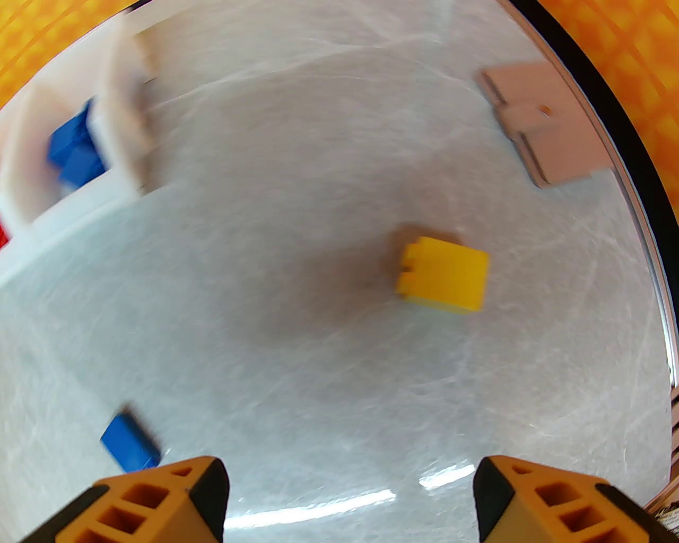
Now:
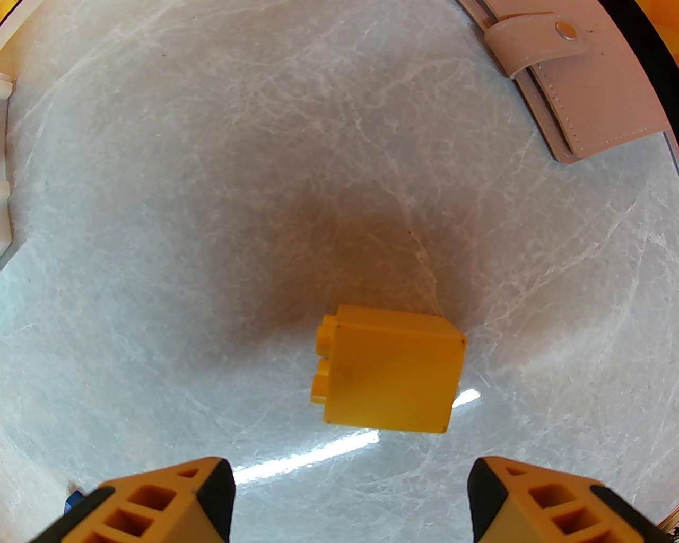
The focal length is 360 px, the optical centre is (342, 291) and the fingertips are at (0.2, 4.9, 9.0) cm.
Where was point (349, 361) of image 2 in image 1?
[427, 257]
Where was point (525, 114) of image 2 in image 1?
[518, 160]
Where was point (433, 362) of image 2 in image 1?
[470, 264]
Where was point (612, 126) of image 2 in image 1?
[572, 166]
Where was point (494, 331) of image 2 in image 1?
[501, 278]
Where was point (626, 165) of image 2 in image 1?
[584, 192]
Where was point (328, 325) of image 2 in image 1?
[413, 245]
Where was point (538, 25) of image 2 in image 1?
[528, 107]
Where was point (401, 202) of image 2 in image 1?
[448, 199]
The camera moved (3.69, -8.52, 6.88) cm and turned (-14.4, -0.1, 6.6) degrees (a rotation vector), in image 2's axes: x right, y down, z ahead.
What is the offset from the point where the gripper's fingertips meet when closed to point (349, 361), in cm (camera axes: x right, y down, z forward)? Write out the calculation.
Same point in image 1: (427, 257)
Lens distortion: small
Without the rotation = (427, 257) rotated by (14.4, 0.1, -6.6) degrees = (423, 151)
Parallax in y = 151 - 361 = -210 px
Pixels from centre = 151 - 291 = -140 px
Depth = (focal length * move down - pixels from centre * move ahead) / parallax = (360 * (-8.52) - (-140) * 6.88) / (-210) = (-3067.2 - (-963.2)) / (-210) = -2104 / (-210) = 10.0 cm
Right of the camera = (x - centre x) * depth / focal length = (349 - 342) * 10.0 / 360 = 0.2 cm
Down from the camera = (y - centre y) * depth / focal length = (361 - 291) * 10.0 / 360 = 1.9 cm
Offset = (right, down, depth) - fingertips = (0.2, 1.9, 10.0) - (0.2, 4.9, 9.0) = (0.0, -3.0, 1.0) cm
Between the fingers? no
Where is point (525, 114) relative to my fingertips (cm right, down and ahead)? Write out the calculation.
Same point in image 1: (518, 160)
Lens distortion: too large to triangulate
Depth ≈ 11.5 cm
Right of the camera ≈ 7.3 cm
Down from the camera ≈ -7.1 cm
Offset = (right, down, depth) - fingertips = (7.3, -7.1, 11.5) - (0.2, 4.9, 9.0) = (7.1, -12.0, 2.5) cm
Between the fingers? no
